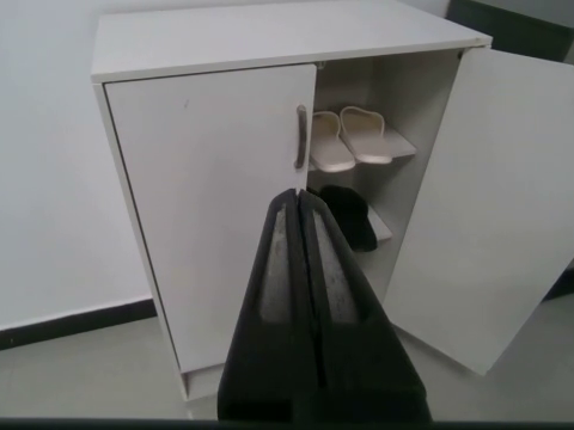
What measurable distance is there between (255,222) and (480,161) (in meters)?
0.354

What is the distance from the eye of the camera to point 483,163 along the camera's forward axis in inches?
24.05

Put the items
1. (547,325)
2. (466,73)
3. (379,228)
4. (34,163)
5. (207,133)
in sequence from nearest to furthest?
(207,133) → (466,73) → (34,163) → (379,228) → (547,325)

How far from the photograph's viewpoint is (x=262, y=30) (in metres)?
0.520

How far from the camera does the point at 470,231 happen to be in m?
0.678

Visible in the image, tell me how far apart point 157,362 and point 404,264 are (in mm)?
640

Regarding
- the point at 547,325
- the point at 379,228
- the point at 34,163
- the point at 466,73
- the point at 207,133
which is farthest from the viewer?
the point at 547,325

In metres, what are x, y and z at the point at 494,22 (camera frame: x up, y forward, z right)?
(0.332, 0.696, 0.355)

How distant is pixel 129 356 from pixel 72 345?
0.154m

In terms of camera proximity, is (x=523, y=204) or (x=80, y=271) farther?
(x=80, y=271)

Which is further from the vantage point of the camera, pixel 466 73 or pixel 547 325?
pixel 547 325

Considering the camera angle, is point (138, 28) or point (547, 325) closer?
point (138, 28)

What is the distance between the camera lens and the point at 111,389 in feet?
2.954

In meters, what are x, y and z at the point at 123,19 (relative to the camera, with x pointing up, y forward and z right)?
(0.283, 0.557, -0.237)

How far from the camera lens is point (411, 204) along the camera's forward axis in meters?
0.758

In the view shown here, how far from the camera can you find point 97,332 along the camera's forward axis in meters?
0.994

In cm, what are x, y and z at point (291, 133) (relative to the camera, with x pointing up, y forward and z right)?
(10.5, 51.0, 0.4)

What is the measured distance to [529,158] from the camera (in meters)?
0.570

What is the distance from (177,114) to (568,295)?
1.313m

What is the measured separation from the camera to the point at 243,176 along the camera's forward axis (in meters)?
0.525

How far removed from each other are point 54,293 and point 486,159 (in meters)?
0.935

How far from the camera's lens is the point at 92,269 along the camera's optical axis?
34.95 inches

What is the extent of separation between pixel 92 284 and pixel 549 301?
1.279 meters
